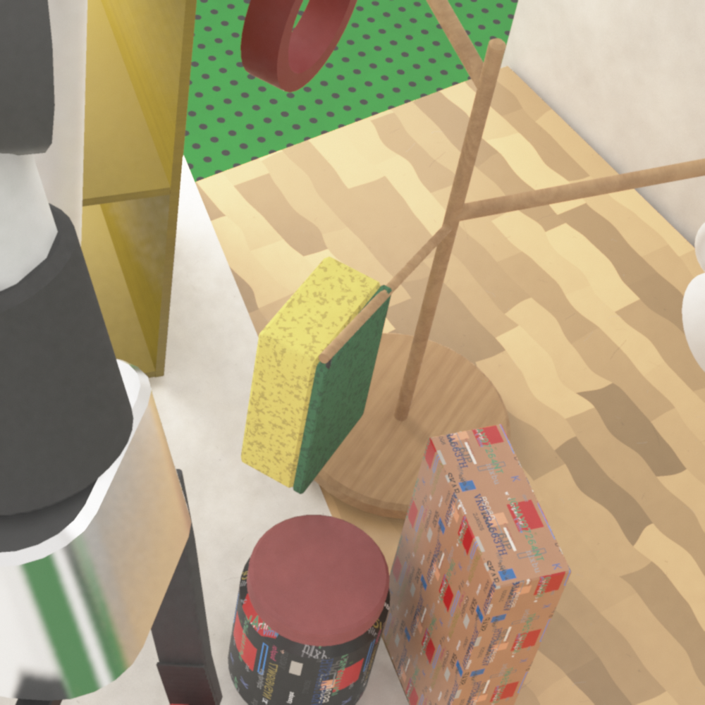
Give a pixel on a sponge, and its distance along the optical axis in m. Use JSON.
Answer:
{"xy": [302, 385], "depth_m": 0.840}

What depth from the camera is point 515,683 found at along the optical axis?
0.885 m

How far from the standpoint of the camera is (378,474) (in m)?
1.028

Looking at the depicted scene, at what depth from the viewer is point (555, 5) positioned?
49.34 inches

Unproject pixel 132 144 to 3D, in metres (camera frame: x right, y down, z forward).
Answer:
(-0.124, -0.118, 0.963)

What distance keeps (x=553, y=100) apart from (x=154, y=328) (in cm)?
41.1

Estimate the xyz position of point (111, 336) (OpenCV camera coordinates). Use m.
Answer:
(-0.152, -0.010, 1.080)

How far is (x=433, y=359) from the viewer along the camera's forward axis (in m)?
1.094

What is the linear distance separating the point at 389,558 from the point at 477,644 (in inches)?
7.09

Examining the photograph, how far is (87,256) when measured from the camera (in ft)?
3.677

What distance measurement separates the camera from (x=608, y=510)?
41.49 inches

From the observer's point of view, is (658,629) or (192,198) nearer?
(658,629)

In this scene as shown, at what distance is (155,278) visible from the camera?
102.1 centimetres

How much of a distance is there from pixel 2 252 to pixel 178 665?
23.4 centimetres

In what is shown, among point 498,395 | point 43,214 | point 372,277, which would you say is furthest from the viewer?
point 372,277

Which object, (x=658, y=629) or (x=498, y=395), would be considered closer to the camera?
(x=658, y=629)

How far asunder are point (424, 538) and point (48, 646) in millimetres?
403

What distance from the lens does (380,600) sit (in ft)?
2.859
